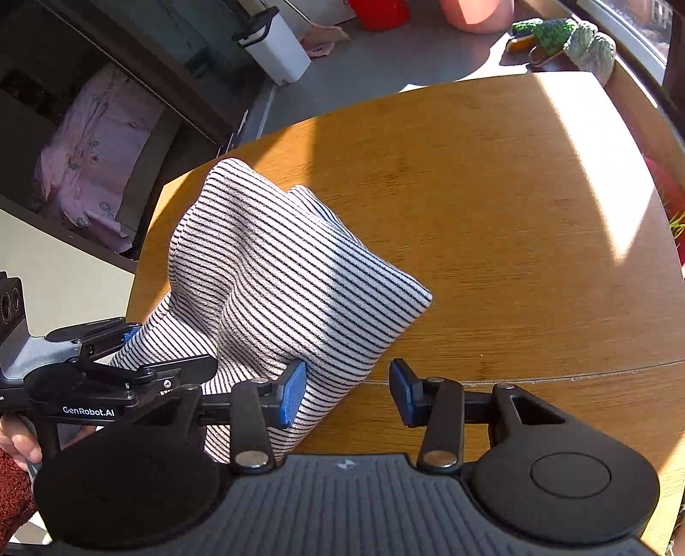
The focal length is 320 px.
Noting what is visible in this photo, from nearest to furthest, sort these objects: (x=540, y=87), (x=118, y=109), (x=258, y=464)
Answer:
(x=258, y=464) < (x=540, y=87) < (x=118, y=109)

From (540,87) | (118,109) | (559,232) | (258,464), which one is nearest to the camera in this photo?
(258,464)

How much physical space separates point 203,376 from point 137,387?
45 millimetres

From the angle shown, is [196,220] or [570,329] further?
[196,220]

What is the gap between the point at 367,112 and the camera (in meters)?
0.268

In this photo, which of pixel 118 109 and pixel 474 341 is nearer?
pixel 474 341

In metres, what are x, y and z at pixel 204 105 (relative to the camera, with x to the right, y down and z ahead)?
(-0.561, -0.734, 1.019)

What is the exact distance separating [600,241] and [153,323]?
306mm

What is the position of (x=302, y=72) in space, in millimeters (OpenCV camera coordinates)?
(-206, -1038, 1246)

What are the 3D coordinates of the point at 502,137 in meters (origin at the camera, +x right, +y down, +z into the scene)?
(0.119, -0.118, 0.203)

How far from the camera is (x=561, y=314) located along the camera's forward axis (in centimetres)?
15.5

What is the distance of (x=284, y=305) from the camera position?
0.161 metres

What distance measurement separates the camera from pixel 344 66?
3.717 ft

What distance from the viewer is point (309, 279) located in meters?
0.162

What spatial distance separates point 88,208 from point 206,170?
116.3cm

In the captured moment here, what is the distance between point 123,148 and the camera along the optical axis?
1.177 metres

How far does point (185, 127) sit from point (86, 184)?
28.72 inches

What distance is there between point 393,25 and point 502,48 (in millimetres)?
566

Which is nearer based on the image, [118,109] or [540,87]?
[540,87]

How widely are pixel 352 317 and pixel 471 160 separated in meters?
0.148

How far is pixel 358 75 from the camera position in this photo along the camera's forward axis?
107.0 cm

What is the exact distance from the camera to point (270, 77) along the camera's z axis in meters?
1.325

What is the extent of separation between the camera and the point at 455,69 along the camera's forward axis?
0.879m
